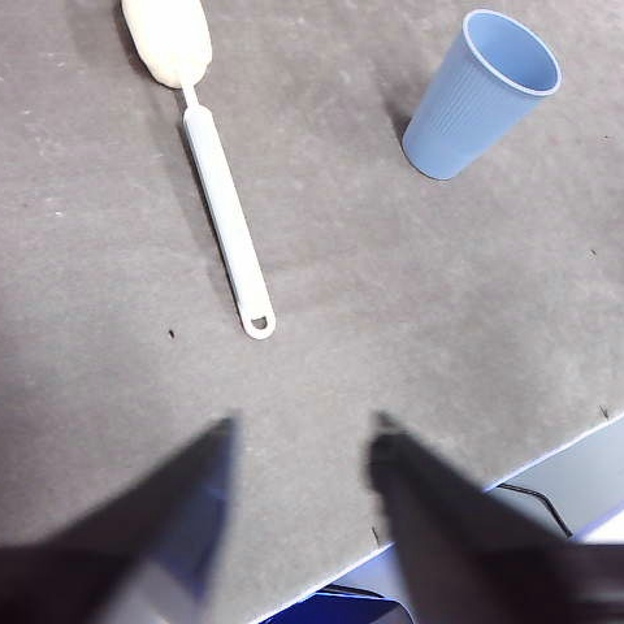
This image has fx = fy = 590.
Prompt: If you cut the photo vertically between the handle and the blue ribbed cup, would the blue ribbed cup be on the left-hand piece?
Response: no

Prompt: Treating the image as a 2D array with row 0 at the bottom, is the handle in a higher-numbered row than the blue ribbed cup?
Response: no

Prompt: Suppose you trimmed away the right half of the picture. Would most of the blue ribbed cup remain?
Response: no

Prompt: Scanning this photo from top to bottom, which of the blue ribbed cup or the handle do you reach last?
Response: the handle

